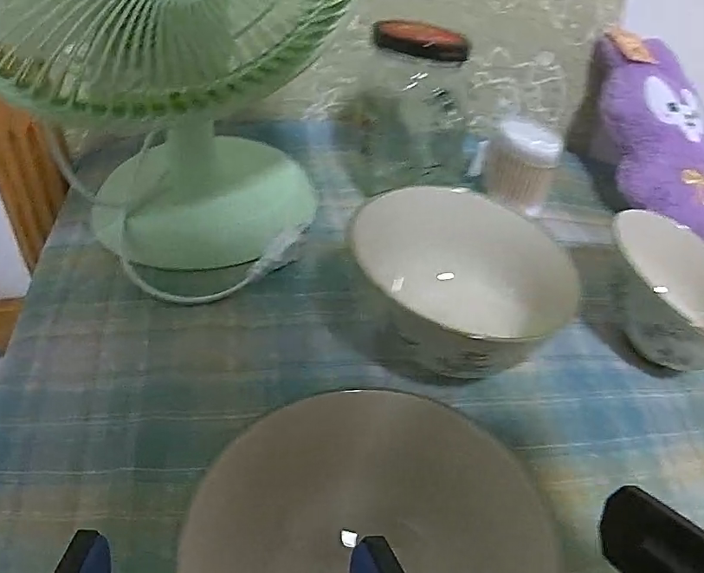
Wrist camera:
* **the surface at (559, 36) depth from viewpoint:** 47 cm
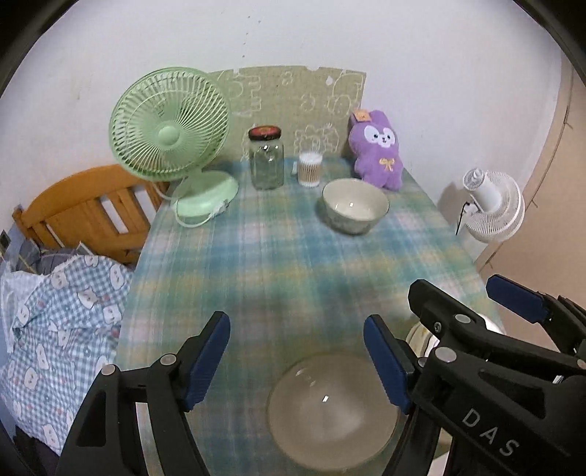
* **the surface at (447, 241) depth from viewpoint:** 42 cm
